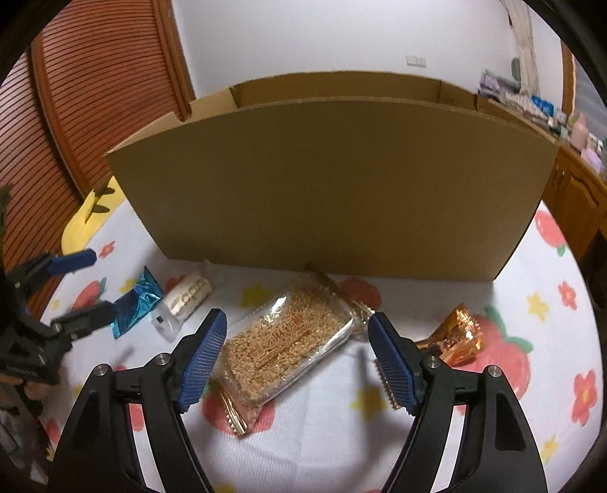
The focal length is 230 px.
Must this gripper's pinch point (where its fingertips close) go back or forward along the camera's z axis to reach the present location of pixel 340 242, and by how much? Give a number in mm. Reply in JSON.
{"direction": "forward", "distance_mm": 21}

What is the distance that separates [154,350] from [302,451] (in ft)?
0.43

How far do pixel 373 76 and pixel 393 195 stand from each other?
0.23 metres

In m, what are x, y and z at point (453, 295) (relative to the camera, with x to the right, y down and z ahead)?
(0.119, 0.034, 0.146)

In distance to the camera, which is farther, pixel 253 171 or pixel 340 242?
pixel 340 242

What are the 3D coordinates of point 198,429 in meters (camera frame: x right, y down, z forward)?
(-0.062, 0.113, 0.107)

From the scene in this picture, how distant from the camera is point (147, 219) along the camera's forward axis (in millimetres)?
178

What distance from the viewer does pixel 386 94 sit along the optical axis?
0.797ft

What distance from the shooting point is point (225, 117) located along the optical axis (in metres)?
0.10

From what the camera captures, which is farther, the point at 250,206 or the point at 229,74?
the point at 229,74

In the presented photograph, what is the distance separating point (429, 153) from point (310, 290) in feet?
0.35

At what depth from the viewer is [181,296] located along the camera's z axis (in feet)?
0.55

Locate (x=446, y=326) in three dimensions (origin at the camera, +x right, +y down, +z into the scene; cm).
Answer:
(9.2, 4.6, 11.6)

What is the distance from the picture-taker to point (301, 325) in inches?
5.23

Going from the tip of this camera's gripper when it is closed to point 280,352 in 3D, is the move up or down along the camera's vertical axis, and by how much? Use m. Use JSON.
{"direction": "down", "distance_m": 0.021}

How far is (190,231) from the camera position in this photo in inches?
6.91

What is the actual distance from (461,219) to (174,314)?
0.21 meters

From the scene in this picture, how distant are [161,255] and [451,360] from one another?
277 mm

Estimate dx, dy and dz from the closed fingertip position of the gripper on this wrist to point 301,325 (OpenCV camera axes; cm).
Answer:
(0.2, 0.7, 0.4)

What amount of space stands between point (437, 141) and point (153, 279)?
23.0 cm

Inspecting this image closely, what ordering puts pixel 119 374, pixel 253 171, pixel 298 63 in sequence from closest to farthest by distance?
pixel 119 374 < pixel 253 171 < pixel 298 63

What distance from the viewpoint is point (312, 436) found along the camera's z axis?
101 mm

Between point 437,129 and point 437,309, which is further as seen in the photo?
point 437,309

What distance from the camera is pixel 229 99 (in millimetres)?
285

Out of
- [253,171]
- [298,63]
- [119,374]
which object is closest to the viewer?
[119,374]

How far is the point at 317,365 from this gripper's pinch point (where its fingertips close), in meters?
0.04

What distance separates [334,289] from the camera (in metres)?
0.15
